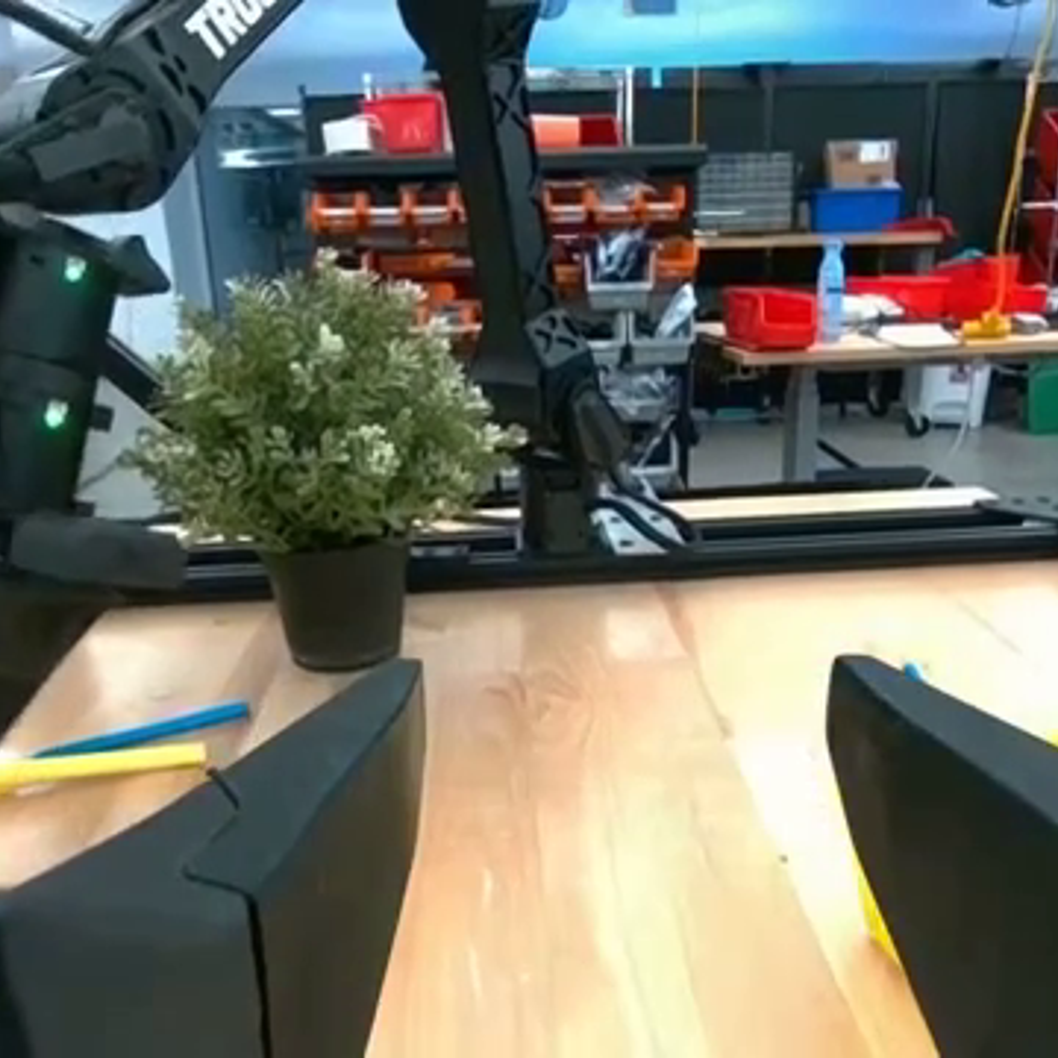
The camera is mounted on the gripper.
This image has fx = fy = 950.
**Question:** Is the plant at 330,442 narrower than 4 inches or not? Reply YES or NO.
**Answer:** NO.

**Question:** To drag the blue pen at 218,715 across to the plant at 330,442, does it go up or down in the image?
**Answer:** Up.

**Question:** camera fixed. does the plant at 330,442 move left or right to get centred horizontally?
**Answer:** Right.

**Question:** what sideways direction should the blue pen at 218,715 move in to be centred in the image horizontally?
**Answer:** Right.

